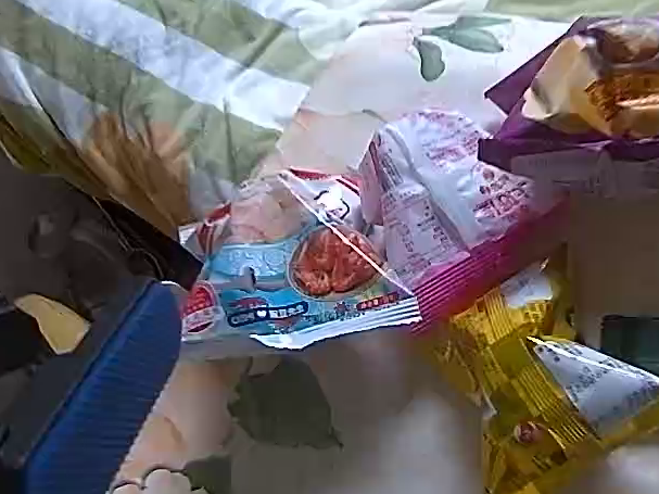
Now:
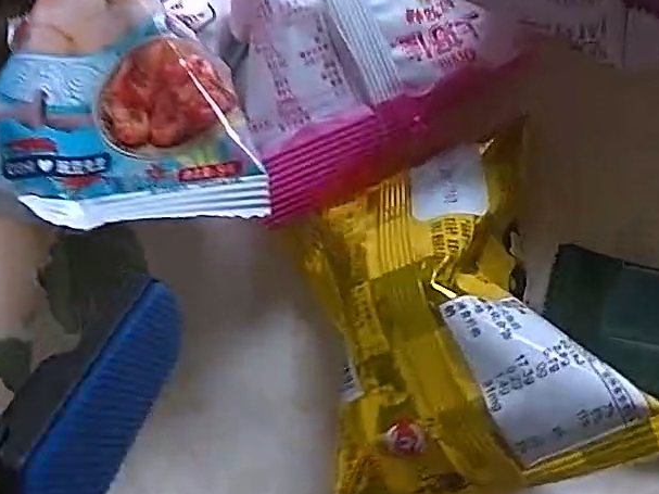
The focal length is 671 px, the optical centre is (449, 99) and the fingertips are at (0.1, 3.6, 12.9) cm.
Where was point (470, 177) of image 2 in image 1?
[538, 282]
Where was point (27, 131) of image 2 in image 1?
[245, 294]
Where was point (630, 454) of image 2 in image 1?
out of view
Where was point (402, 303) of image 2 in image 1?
[511, 354]
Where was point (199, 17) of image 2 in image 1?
[339, 210]
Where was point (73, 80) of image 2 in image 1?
[269, 259]
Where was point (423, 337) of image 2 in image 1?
[527, 369]
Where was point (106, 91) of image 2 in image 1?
[295, 263]
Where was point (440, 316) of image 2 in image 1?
[535, 354]
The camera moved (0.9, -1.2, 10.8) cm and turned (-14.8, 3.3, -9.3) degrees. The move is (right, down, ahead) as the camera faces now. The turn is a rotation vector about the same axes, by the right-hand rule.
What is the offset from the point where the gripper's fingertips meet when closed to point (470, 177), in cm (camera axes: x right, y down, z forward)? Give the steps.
Match in image 1: (538, 282)
Lens distortion: too large to triangulate
Depth: about 17.6 cm
Right of the camera = (x - centre x) * depth / focal length = (470 - 449) * 17.6 / 671 = 0.6 cm
Down from the camera = (y - centre y) * depth / focal length = (177 - 99) * 17.6 / 671 = 2.0 cm
From the fingertips = (right, down, depth) - fingertips = (0.6, 2.0, 17.6) - (0.1, 3.6, 12.9) = (0.5, -1.6, 4.7) cm
Is that point where the fingertips would close? no
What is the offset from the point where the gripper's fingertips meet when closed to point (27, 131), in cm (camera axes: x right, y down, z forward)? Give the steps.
Match in image 1: (245, 294)
Lens distortion: too large to triangulate
Depth: about 15.2 cm
Right of the camera: about -11.1 cm
Down from the camera: about 0.9 cm
From the fingertips = (right, down, depth) - fingertips = (-11.1, 0.9, 15.2) - (0.1, 3.6, 12.9) = (-11.2, -2.7, 2.3) cm
Is that point where the fingertips would close? no
